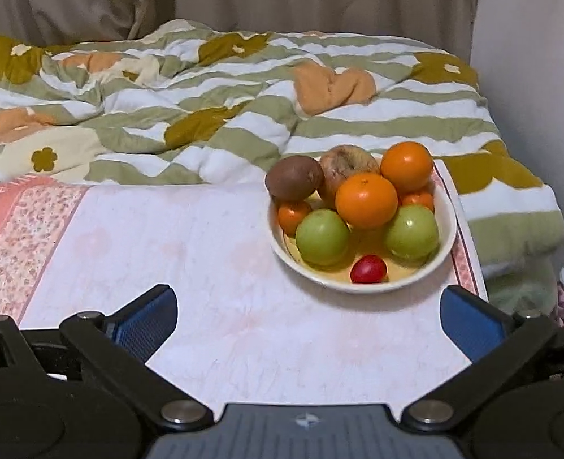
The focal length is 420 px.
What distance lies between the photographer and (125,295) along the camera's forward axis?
409 millimetres

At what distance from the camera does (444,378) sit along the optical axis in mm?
327

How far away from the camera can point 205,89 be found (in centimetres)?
105.2

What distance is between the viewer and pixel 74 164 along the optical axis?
0.87 m

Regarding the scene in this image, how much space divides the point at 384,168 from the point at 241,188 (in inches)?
6.98

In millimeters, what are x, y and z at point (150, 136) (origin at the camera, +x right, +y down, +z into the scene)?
(-302, -207, 912)

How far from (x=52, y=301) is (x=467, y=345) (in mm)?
421

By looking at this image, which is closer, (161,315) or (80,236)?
(161,315)

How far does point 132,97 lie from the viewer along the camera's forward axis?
101.5cm

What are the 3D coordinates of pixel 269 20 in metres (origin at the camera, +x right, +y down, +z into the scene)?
(-0.053, -0.774, 1.435)

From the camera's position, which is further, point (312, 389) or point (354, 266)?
point (354, 266)

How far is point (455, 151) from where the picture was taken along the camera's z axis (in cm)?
82.9

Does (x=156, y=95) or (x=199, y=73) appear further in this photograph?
(x=199, y=73)

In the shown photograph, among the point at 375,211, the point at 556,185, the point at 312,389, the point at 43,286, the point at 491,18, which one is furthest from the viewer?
the point at 491,18

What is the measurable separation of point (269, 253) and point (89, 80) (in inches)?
38.35

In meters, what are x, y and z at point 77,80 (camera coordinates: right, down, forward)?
(-0.606, -0.419, 1.074)

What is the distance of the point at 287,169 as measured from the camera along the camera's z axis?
0.42 metres

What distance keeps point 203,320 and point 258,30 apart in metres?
1.37

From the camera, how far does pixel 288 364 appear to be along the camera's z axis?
35.1cm

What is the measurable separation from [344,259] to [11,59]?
48.11 inches

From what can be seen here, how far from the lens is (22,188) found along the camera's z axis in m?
0.53

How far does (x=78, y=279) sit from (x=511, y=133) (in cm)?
115.2

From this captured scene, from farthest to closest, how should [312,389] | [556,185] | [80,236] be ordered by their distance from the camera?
[556,185] > [80,236] > [312,389]
